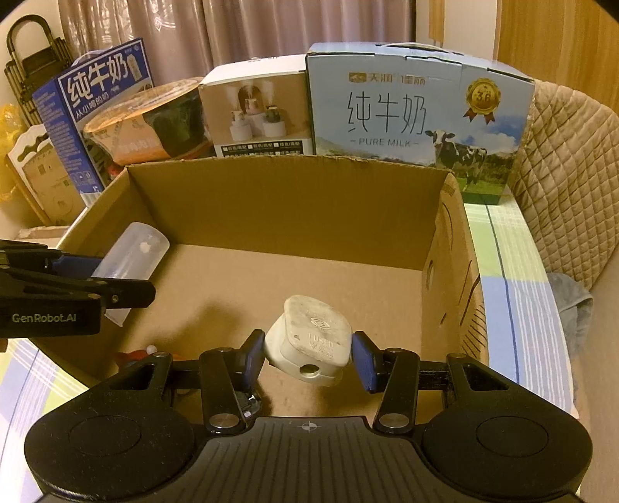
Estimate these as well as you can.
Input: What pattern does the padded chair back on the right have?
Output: It has a quilted diamond pattern.
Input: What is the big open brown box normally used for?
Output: Storing or shipping things
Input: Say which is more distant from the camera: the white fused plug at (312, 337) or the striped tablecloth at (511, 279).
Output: The striped tablecloth.
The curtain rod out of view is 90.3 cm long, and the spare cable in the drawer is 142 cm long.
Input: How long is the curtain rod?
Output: 90.3 cm
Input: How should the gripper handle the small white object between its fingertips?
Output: Keep a steady, even grip on both of its sides so that it doesn't slip out.
